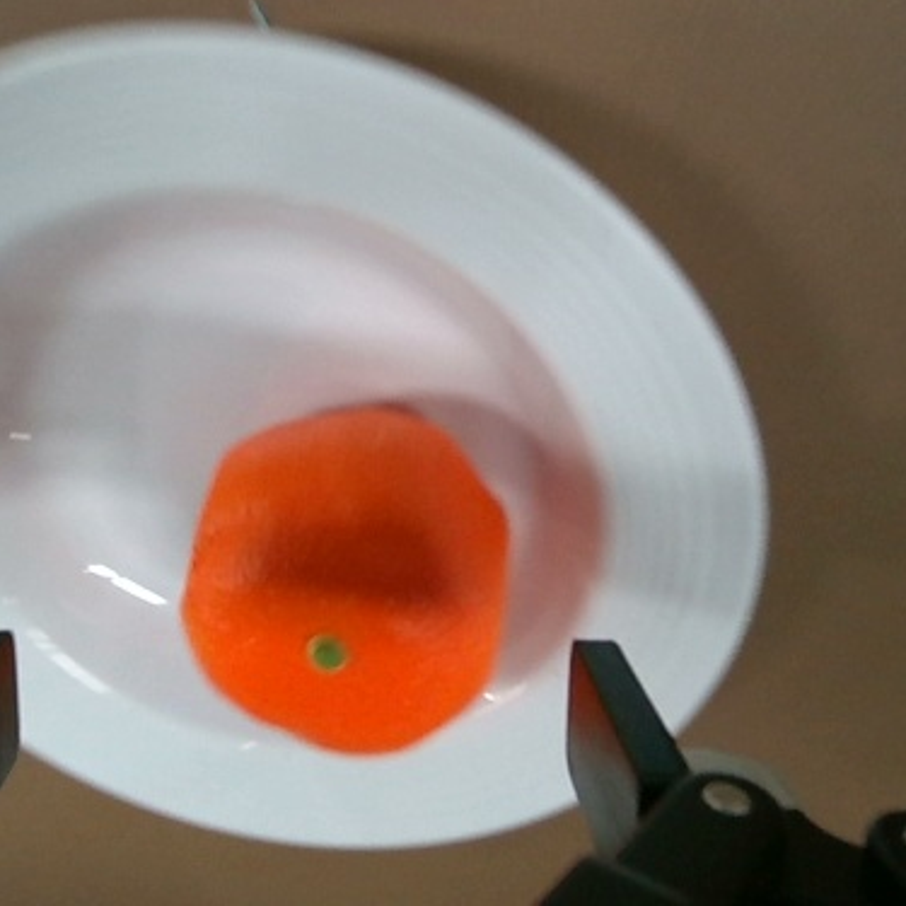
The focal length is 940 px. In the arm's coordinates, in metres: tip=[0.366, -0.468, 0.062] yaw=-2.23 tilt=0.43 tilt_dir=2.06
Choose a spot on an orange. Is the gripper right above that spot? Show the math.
Orange: pixel (341, 610)
Spot straight below the gripper: (315, 618)
Gap right in the picture ≈ 0.004 m
Gap up in the picture ≈ 0.001 m
Picture right, in the arm's axes = (cos(yaw), sin(yaw)) = (cos(-2.23), sin(-2.23)) = (-0.612, -0.790)
Picture up, in the arm's axes = (-sin(yaw), cos(yaw)) = (0.790, -0.612)
Move = gap right × picture right + gap up × picture up = 0.004 × (-0.612, -0.790) + 0.001 × (0.790, -0.612) = (-0.002, -0.004) m
New position = tip + move = (0.366, -0.468) + (-0.002, -0.004) = (0.364, -0.472) m
Length of the move = √((-0.002)² + (-0.004)²) = 0.004 m
Lined up (within 0.02 m)? 0.004 < 0.02, so yes
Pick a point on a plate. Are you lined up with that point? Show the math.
Plate: pixel (129, 247)
Spot straight below the gripper: (315, 618)
Gap right in the picture ≈ -0.046 m
Gap up in the picture ≈ 0.058 m
Picture right, in the arm's axes = (cos(yaw), sin(yaw)) = (cos(-2.23), sin(-2.23)) = (-0.612, -0.790)
Picture up, in the arm's axes = (-sin(yaw), cos(yaw)) = (0.790, -0.612)
Move = gap right × picture right + gap up × picture up = -0.046 × (-0.612, -0.790) + 0.058 × (0.790, -0.612) = (0.074, 0.001) m
New position = tip + move = (0.366, -0.468) + (0.074, 0.001) = (0.440, -0.467) m
Length of the move = √(0.074² + 0.001²) = 0.074 m
Lined up (within 0.02 m)? 0.074 ≥ 0.02, so no
